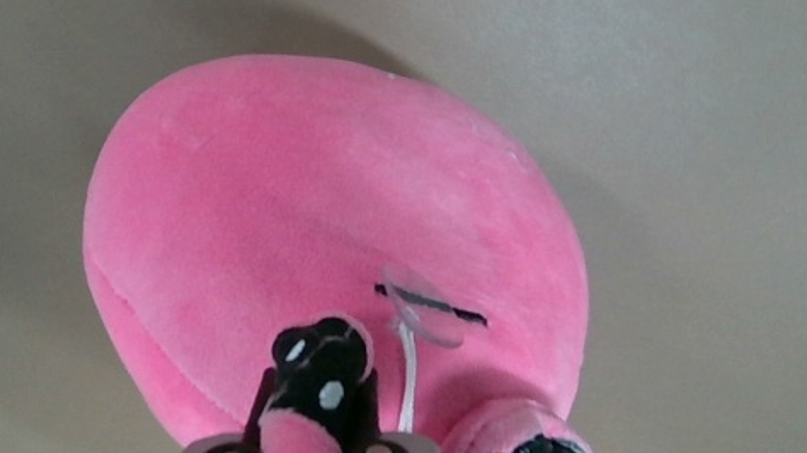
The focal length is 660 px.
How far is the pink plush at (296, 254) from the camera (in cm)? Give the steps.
Real size ≈ 15.4 cm
Opposite edges: (85, 232), (584, 286)
Apparent size = √((584 − 85)² + (286 − 232)²) = 502 px
Depth = focal length × real size / apparent size = 660 × 15.4 / 502 = 20.2 cm
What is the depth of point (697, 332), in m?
0.377
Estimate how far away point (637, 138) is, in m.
0.348
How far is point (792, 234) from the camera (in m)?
0.357
